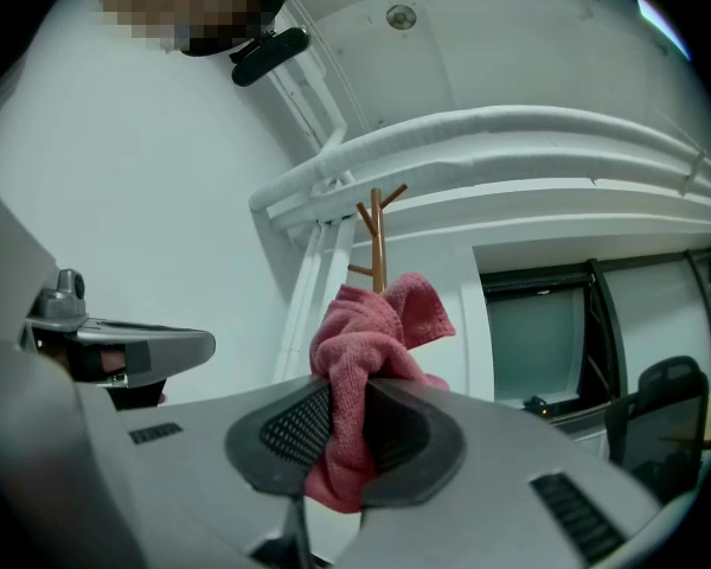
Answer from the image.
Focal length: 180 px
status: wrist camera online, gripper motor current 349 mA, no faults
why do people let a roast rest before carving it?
resting helps the meat hold on to its juices when you cut it.

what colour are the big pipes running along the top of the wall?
the pipes are white.

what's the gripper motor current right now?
349 mA

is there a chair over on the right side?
yes, there is

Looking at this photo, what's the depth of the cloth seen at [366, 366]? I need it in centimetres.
Roughly 9.3cm.

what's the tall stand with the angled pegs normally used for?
hanging coats and hats

